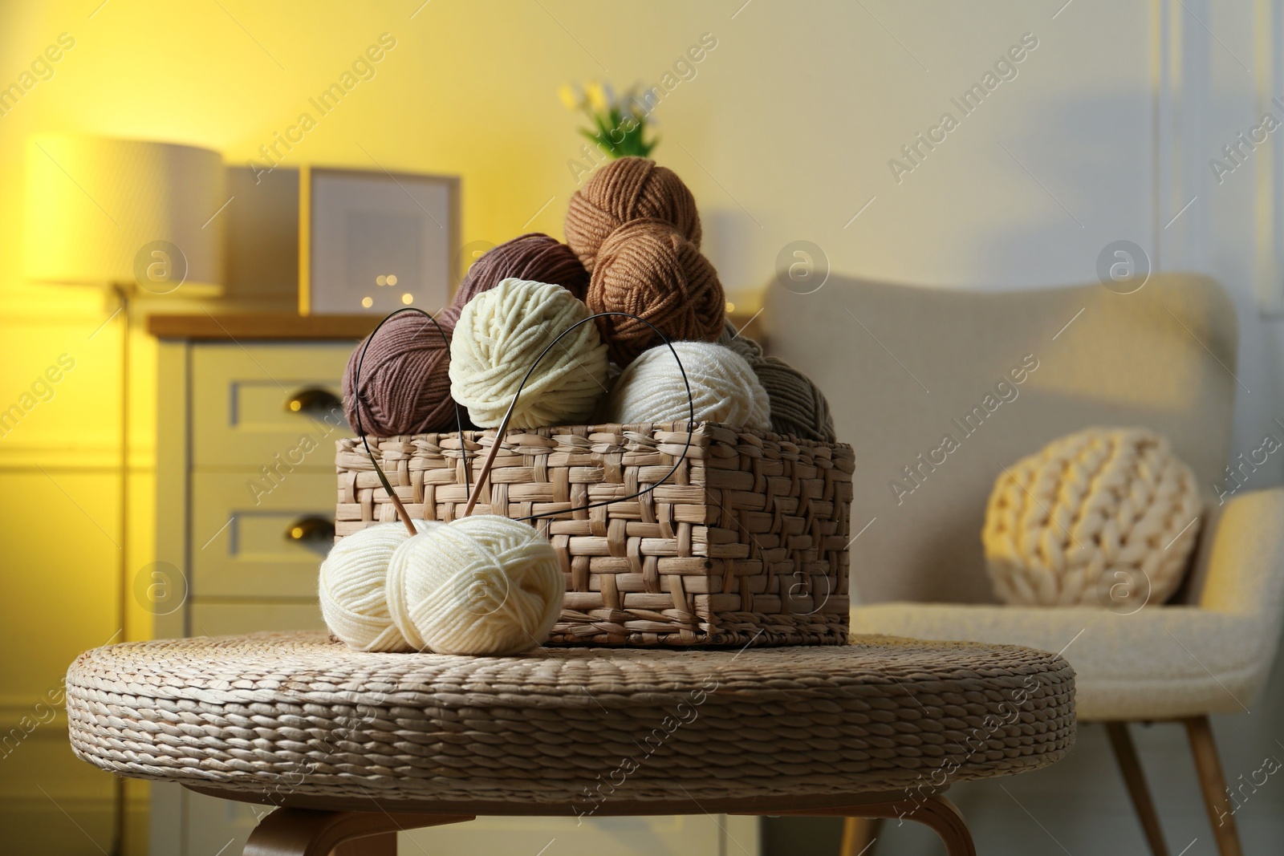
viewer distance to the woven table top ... 32.2 inches
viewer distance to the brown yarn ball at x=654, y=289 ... 42.4 inches
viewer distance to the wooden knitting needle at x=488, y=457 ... 40.2 inches
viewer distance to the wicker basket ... 39.4 inches
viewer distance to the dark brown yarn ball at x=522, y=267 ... 44.0 inches
